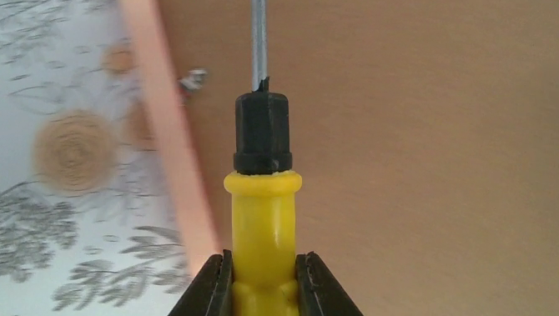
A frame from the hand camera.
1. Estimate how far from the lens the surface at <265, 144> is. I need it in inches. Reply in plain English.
The camera is 3.3 in from the surface at <265, 144>.
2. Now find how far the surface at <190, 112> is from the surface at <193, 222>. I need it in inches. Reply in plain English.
About 2.1 in apart.
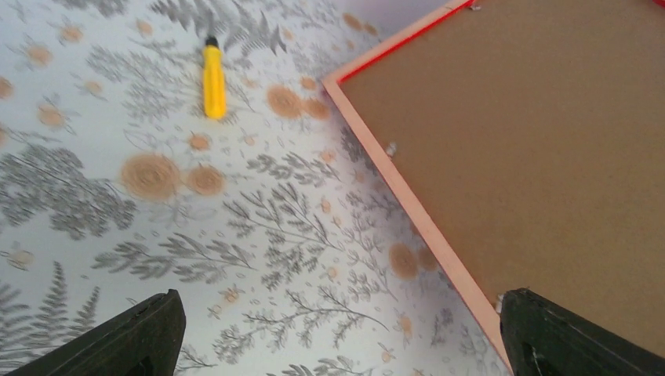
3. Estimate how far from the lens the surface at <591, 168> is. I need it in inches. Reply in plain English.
The camera is 11.7 in from the surface at <591, 168>.
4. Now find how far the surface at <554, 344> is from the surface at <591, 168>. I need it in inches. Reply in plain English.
About 11.5 in apart.
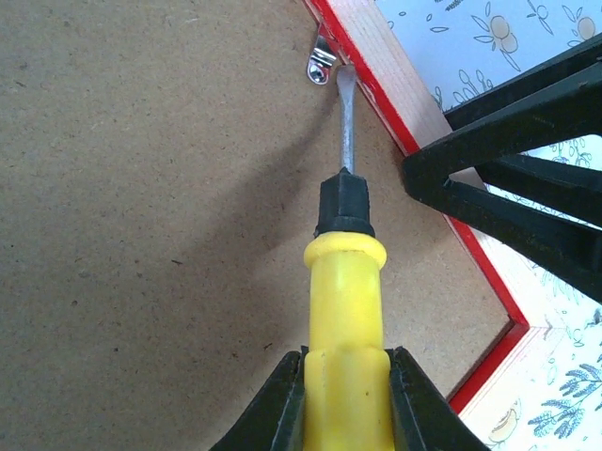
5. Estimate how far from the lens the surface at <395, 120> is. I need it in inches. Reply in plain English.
The camera is 5.2 in from the surface at <395, 120>.
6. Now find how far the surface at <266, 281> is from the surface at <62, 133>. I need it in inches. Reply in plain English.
About 2.6 in apart.
